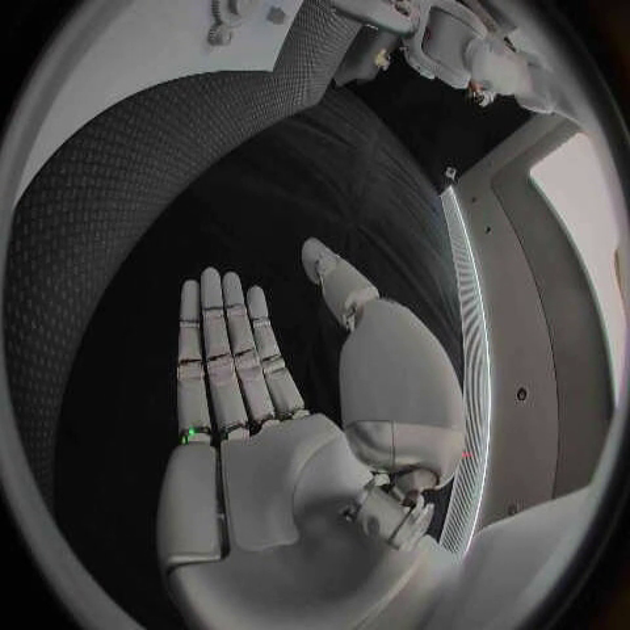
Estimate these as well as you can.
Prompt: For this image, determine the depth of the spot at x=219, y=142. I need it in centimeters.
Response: Roughly 21.7cm from the viewpoint.

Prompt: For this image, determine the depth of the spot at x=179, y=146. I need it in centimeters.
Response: Roughly 14.6cm from the viewpoint.

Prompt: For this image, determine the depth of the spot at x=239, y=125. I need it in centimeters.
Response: Roughly 23.2cm from the viewpoint.

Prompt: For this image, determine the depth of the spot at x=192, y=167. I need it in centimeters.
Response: Roughly 19.4cm from the viewpoint.

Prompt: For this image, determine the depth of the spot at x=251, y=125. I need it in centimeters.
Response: Roughly 26.3cm from the viewpoint.

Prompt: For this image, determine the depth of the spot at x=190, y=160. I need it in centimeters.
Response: Roughly 18.3cm from the viewpoint.

